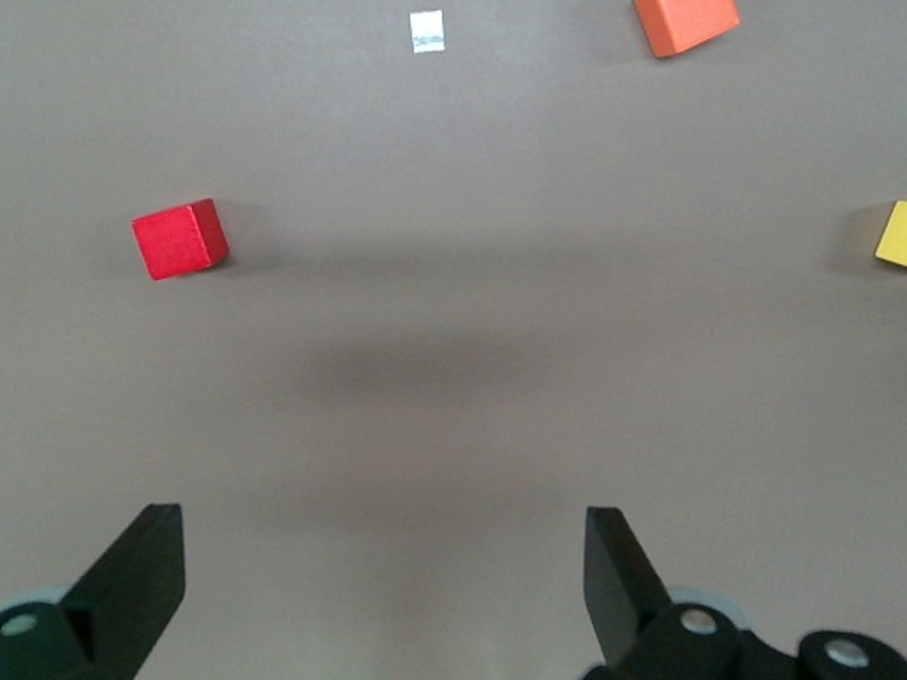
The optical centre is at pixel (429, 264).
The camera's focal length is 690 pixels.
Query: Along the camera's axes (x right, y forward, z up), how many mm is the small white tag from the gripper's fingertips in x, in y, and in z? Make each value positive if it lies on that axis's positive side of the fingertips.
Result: (9, 363, 242)
